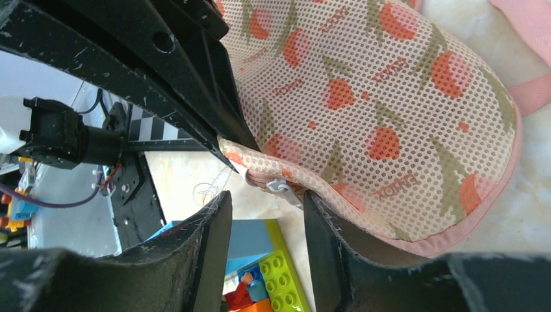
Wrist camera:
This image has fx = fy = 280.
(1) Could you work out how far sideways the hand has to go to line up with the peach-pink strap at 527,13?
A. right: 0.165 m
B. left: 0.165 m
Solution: A
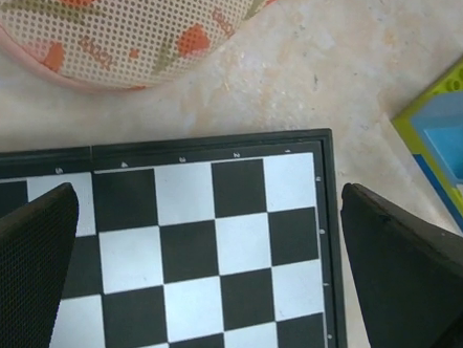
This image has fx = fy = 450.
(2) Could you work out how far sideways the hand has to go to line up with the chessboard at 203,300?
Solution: left: 0.004 m
